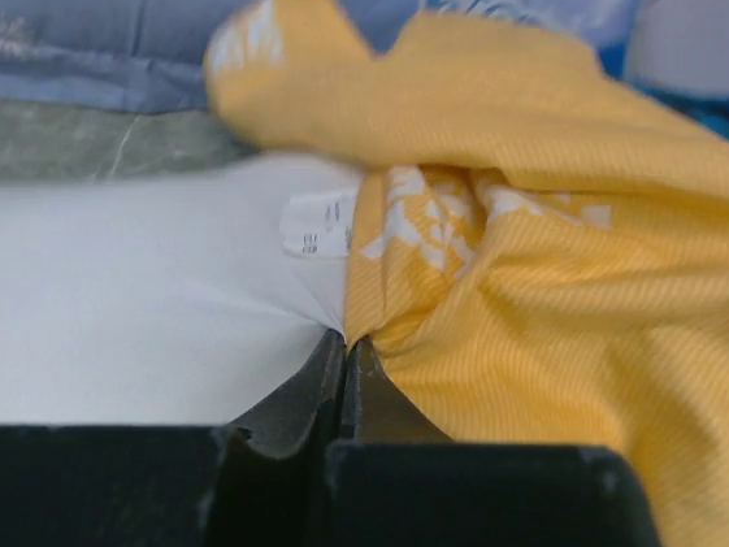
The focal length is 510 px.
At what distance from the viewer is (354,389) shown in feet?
0.33

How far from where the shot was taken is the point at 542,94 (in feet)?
0.64

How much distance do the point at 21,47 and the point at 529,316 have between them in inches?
16.02

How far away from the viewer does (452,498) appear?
0.102 ft

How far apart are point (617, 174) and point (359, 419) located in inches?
4.74

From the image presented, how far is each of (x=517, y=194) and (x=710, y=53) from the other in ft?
2.69

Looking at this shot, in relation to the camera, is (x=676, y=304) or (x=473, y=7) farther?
(x=473, y=7)

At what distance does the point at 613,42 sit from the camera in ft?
1.66

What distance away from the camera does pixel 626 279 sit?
0.15 metres

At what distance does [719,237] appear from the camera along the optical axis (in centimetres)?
15.0

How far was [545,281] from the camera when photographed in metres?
0.15

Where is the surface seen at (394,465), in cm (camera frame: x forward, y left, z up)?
(3.2, -0.2, -1.2)

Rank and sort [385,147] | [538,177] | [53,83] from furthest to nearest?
1. [53,83]
2. [385,147]
3. [538,177]

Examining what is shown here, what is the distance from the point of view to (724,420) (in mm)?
134

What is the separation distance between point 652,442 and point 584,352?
31mm

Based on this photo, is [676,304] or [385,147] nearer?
[676,304]

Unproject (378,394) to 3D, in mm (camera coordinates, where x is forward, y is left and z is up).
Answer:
(96, -3, -23)

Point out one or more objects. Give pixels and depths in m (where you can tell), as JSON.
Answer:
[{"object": "white pillow", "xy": [112, 303]}, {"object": "yellow case", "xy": [581, 226], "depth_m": 0.157}]
